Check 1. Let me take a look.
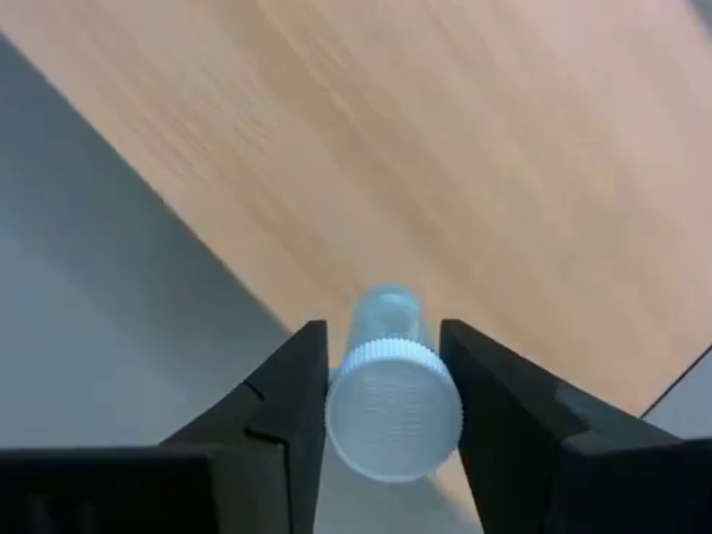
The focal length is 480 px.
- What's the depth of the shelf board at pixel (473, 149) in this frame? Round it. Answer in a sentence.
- I'd say 17 centimetres.
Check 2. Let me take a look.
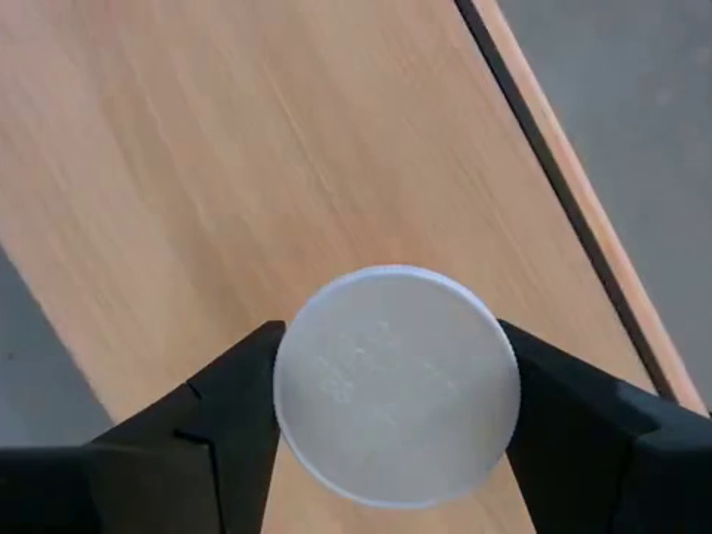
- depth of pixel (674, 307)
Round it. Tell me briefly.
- Looks like 113 centimetres.
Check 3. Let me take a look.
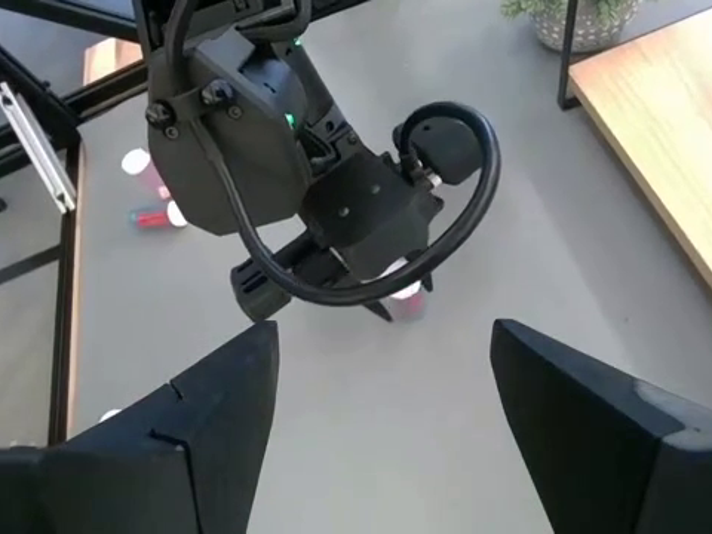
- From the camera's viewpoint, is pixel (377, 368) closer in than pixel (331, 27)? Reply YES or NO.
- YES
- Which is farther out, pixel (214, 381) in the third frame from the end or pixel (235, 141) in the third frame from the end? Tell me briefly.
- Probably pixel (214, 381) in the third frame from the end.
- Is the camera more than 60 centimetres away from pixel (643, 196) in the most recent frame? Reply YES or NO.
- NO
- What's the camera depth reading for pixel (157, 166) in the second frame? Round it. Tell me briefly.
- Around 18 centimetres.
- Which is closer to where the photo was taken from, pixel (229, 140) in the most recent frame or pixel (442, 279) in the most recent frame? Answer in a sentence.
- Pixel (229, 140) in the most recent frame is the nearer one.
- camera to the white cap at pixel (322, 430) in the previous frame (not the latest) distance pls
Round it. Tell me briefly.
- About 8 centimetres.
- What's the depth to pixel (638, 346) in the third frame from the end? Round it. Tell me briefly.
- Approximately 20 centimetres.
